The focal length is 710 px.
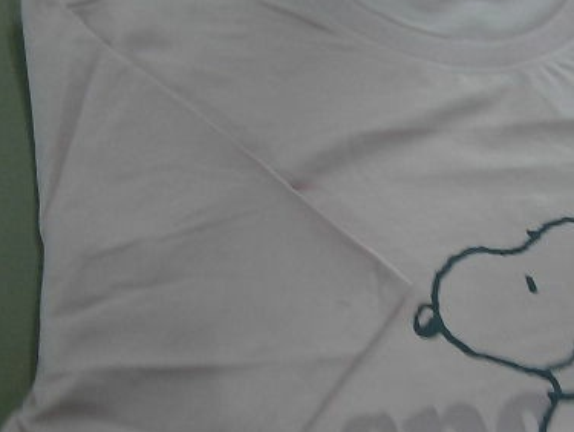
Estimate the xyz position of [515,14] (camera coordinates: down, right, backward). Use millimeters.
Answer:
(-110, 124, -380)

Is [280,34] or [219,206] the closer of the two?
[219,206]

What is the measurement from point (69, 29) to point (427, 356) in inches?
8.82

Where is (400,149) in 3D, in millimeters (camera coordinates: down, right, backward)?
(-32, 55, -342)

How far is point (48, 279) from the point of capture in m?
0.30

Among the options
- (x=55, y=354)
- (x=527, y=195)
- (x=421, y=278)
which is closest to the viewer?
(x=55, y=354)

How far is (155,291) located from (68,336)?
3.8 centimetres

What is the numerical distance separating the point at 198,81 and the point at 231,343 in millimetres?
127

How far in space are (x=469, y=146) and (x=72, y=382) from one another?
0.686 ft

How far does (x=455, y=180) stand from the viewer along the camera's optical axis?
339mm

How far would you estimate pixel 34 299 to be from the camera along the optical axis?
0.983 ft

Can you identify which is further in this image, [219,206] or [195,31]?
[195,31]

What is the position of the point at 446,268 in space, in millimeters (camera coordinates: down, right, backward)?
(24, 73, -321)

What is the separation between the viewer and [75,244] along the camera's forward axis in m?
0.31

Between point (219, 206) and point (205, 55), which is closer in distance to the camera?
point (219, 206)

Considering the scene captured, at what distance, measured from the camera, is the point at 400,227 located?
1.071 ft

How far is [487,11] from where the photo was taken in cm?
37.9

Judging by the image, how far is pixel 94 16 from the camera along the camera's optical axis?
0.35 metres

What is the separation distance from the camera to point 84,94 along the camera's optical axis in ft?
1.10

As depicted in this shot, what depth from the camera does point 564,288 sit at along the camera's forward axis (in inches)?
12.72

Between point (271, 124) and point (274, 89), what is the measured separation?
0.02 m

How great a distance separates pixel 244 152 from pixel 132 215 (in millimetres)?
58

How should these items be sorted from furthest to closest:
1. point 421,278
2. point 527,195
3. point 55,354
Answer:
point 527,195
point 421,278
point 55,354
